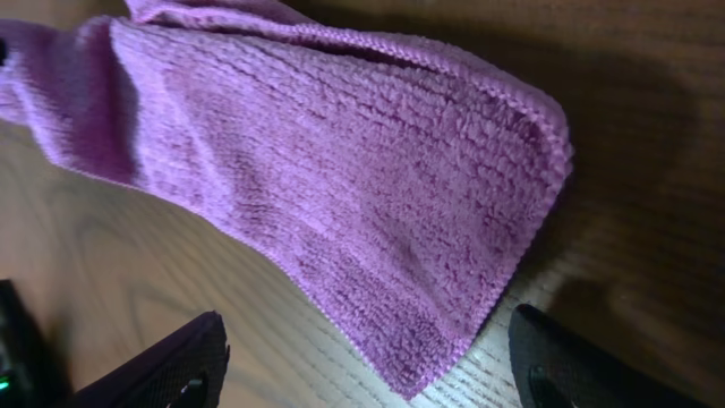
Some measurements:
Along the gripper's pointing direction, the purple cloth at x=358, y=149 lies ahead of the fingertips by 2.9 cm.
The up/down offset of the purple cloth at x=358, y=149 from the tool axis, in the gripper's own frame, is 4.2 cm up.
